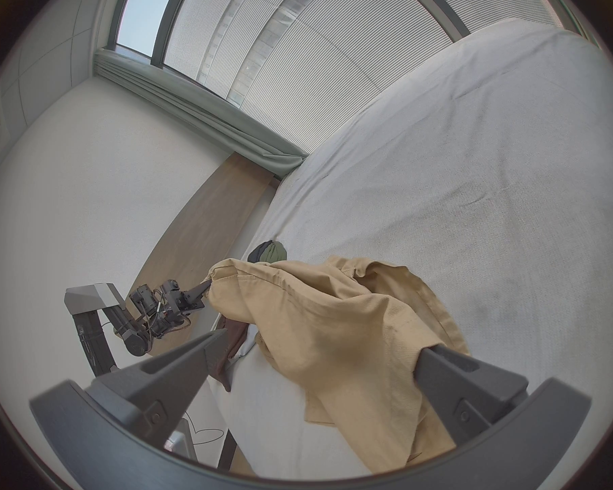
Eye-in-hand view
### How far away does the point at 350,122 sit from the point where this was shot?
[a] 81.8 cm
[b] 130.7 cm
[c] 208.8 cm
a

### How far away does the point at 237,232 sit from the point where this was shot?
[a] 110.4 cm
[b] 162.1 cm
a

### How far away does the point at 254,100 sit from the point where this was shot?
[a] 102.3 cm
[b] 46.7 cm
a

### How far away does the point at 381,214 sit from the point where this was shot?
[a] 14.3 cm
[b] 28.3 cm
b

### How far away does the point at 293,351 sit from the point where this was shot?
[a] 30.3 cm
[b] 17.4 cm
b

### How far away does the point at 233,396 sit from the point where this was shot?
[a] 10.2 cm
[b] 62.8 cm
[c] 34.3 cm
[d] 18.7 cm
c

